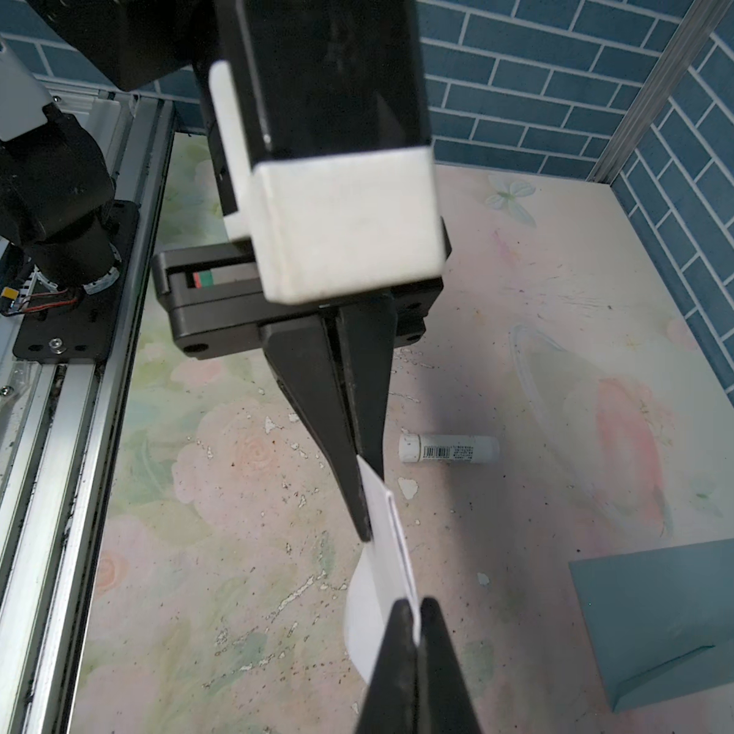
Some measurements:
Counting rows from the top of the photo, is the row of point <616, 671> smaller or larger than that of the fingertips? Larger.
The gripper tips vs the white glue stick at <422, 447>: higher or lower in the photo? Lower.
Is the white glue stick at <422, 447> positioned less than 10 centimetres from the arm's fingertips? No.
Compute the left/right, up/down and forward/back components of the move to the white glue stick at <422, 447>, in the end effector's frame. Right: 1.6 centimetres, down: 13.9 centimetres, forward: 26.3 centimetres.
